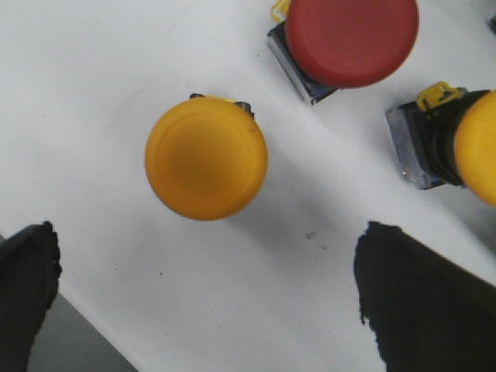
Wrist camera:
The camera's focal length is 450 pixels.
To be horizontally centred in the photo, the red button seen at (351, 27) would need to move left.
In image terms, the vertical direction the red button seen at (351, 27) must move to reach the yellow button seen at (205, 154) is down.
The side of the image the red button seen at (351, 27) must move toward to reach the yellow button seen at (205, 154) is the left.
